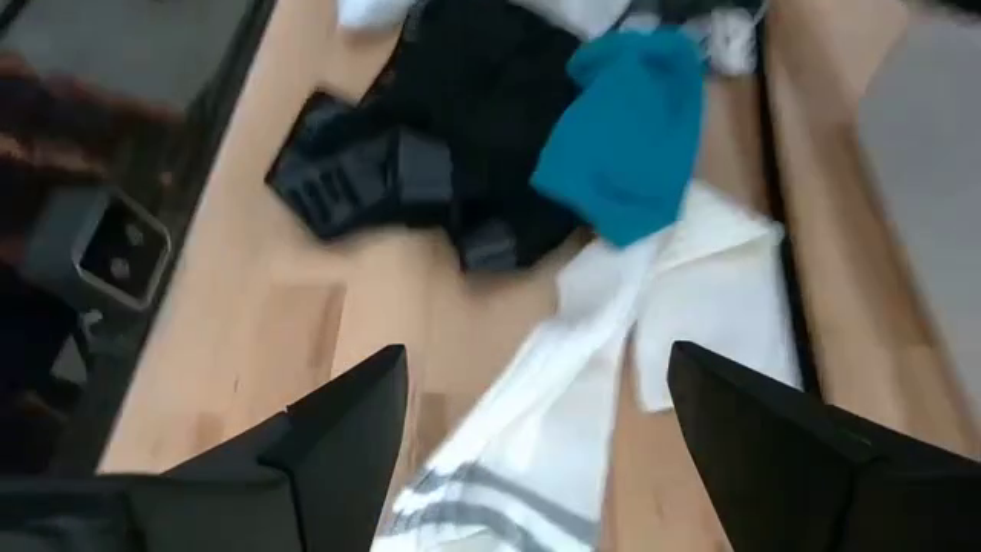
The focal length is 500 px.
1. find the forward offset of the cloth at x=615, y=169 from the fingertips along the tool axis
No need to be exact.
about 16 centimetres
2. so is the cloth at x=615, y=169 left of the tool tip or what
no
